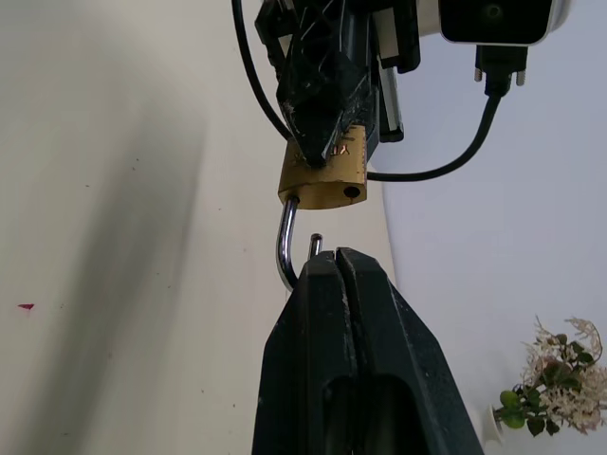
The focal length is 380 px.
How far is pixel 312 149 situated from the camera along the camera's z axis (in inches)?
4.32

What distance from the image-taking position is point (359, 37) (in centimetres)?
12.8

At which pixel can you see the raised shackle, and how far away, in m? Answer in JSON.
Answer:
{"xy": [285, 243], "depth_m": 0.100}

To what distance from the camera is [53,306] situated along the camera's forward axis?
18.7cm

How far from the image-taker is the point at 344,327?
0.213ft

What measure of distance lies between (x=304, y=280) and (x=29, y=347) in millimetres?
165

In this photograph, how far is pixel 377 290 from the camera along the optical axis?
7.2 cm

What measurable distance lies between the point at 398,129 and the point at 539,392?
53.8 centimetres

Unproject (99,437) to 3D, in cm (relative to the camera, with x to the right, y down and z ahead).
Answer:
(-10.1, 10.6, 18.7)

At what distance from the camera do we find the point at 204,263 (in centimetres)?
29.3

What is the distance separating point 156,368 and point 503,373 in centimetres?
57.2

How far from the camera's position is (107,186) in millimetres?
239

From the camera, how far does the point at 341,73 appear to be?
0.373ft

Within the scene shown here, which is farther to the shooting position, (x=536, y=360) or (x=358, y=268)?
(x=536, y=360)

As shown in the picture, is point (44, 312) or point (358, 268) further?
point (44, 312)

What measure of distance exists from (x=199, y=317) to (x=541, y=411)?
1.695 ft

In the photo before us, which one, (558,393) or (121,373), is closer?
(121,373)

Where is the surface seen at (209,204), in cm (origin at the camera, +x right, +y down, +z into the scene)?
(-7.6, -2.0, 32.0)
